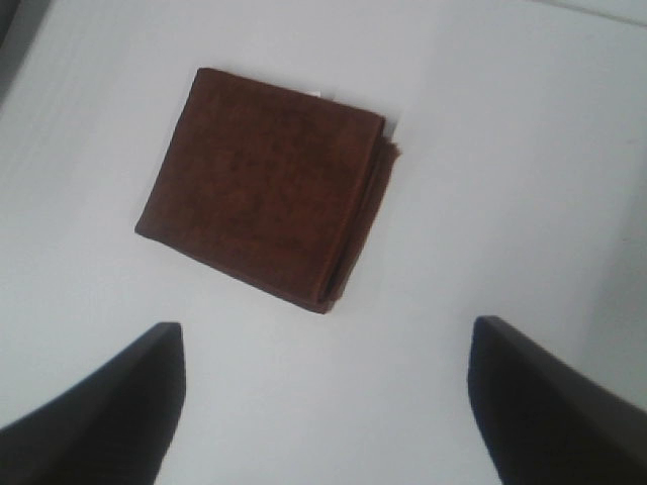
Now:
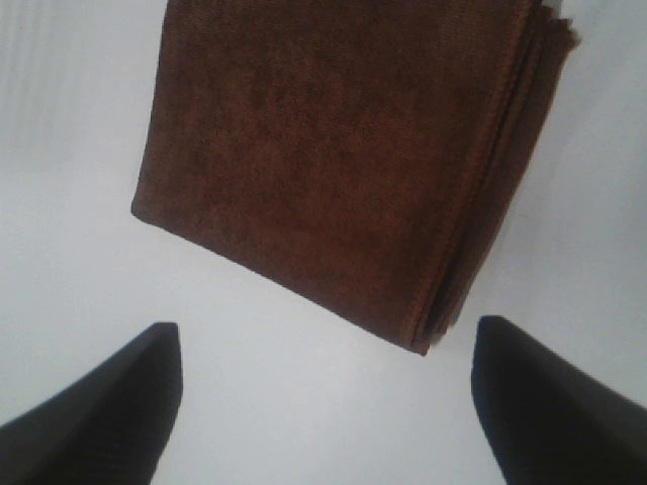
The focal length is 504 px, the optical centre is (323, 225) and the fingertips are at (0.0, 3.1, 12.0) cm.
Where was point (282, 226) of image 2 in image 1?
[243, 238]
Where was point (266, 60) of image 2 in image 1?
[242, 146]
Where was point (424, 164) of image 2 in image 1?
[328, 204]
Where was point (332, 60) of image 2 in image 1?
[280, 150]
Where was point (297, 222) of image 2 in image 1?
[253, 235]
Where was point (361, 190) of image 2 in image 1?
[292, 217]
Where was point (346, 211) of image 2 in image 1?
[283, 228]
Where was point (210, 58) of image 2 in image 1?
[207, 142]
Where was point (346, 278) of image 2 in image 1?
[280, 265]
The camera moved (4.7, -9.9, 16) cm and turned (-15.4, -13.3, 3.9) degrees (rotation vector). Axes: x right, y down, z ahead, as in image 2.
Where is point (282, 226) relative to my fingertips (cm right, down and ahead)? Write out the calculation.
Match in image 1: (243, 238)
Lens distortion: small
Corrected for the turn = (243, 238) rotated by (15.4, 13.3, -3.9) degrees = (357, 102)
Parallax in y = 102 − 226 = -124 px
Pixels from centre = 102 − 225 = -123 px
Depth = (focal length × move down − pixels from centre × move ahead) ÷ parallax = (504 × (-9.9) − (-123) × 16) ÷ (-124) = (-4989.6 − (-1968)) ÷ (-124) = -3021.6 ÷ (-124) = 24.4 cm
Right of the camera = (x − centre x) × depth ÷ focal length = (282 − 323) × 24.4 ÷ 504 = -2.0 cm
Down from the camera = (y − centre y) × depth ÷ focal length = (226 − 225) × 24.4 ÷ 504 = 0.0 cm
Offset = (right, down, depth) − fingertips = (-2.0, 0.0, 24.4) − (0.0, 3.1, 12.0) = (-2.0, -3.1, 12.4) cm
Is that point where the fingertips would close? no
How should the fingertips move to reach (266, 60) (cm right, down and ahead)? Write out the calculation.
Match in image 1: (242, 146)
Lens distortion: small
Corrected for the turn = (242, 146) rotated by (15.4, 13.3, -3.9) degrees = (348, 1)
Parallax in x = 348 − 266 = 82 px
Pixels from centre = 348 − 323 = 25 px
Depth = (focal length × move right − pixels from centre × move ahead) ÷ parallax = (504 × 4.7 − 25 × 16) ÷ 82 = (2368.8 − 400) ÷ 82 = 1968.8 ÷ 82 = 24.0 cm
Right of the camera = (x − centre x) × depth ÷ focal length = (266 − 323) × 24.0 ÷ 504 = -2.7 cm
Down from the camera = (y − centre y) × depth ÷ focal length = (60 − 225) × 24.0 ÷ 504 = -7.9 cm
Offset = (right, down, depth) − fingertips = (-2.7, -7.9, 24.0) − (0.0, 3.1, 12.0) = (-2.7, -11.0, 12.0) cm
Is that point where the fingertips would close? no
